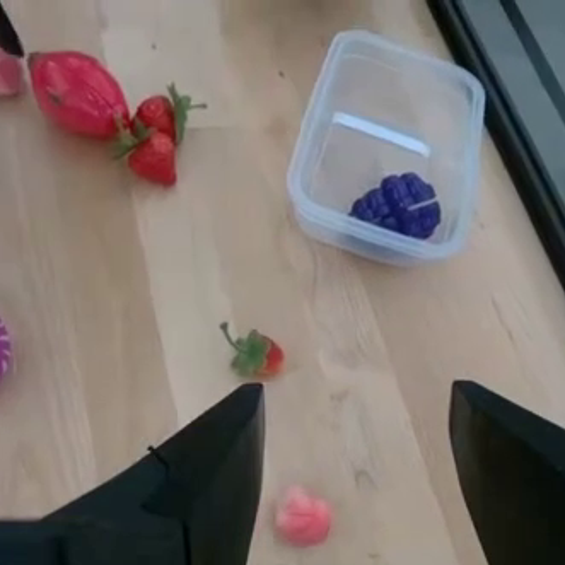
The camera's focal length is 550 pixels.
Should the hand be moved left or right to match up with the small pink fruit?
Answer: left
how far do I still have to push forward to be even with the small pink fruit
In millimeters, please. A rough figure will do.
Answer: ~142 mm
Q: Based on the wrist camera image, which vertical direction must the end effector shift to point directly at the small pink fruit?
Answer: down
